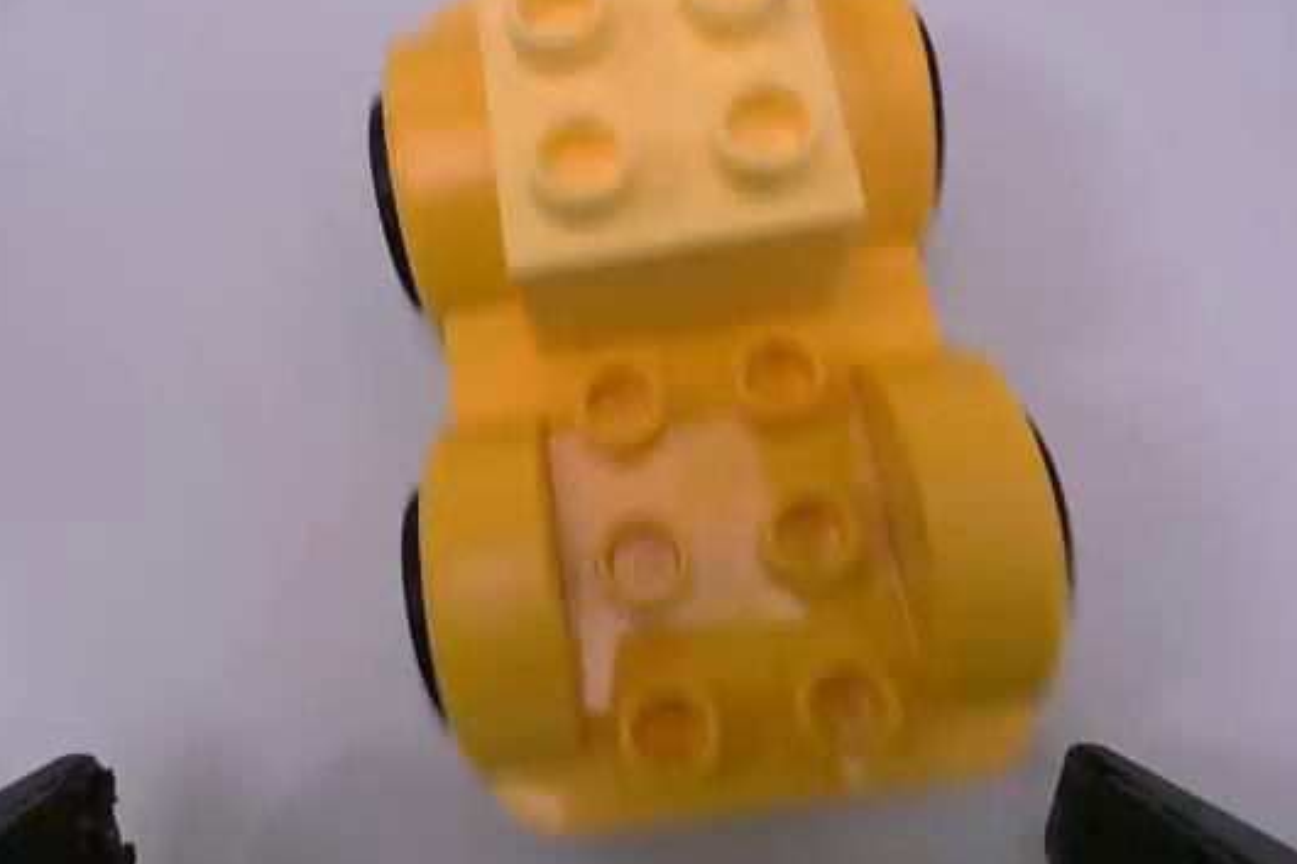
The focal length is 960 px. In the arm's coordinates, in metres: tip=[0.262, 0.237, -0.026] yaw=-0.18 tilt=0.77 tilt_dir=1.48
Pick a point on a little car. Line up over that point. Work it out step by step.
Little car: pixel (691, 383)
Where the gripper would land: (585, 806)
Error right in the image ≈ 0.012 m
Error up in the image ≈ 0.041 m
Image right, in the arm's axes = (cos(yaw), sin(yaw)) = (cos(-0.18), sin(-0.18)) = (0.984, -0.179)
Image up, in the arm's axes = (-sin(yaw), cos(yaw)) = (0.179, 0.984)
Move = error right · image right + error up · image up = 0.012 · (0.984, -0.179) + 0.041 · (0.179, 0.984) = (0.019, 0.038) m
Goal = tip + move = (0.262, 0.237) + (0.019, 0.038) = (0.281, 0.275) m
Distance to move = √(0.019² + 0.038²) = 0.042 m
Lined up before moving (within 0.02 m)? 0.042 ≥ 0.02, so no
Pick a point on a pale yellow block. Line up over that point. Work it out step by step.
Pale yellow block: pixel (674, 126)
Where the gripper would land: (585, 806)
Error right in the image ≈ 0.011 m
Error up in the image ≈ 0.059 m
Image right, in the arm's axes = (cos(yaw), sin(yaw)) = (cos(-0.18), sin(-0.18)) = (0.984, -0.179)
Image up, in the arm's axes = (-sin(yaw), cos(yaw)) = (0.179, 0.984)
Move = error right · image right + error up · image up = 0.011 · (0.984, -0.179) + 0.059 · (0.179, 0.984) = (0.021, 0.056) m
Goal = tip + move = (0.262, 0.237) + (0.021, 0.056) = (0.283, 0.293) m
Distance to move = √(0.021² + 0.056²) = 0.060 m
Lined up before moving (within 0.02 m)? 0.060 ≥ 0.02, so no
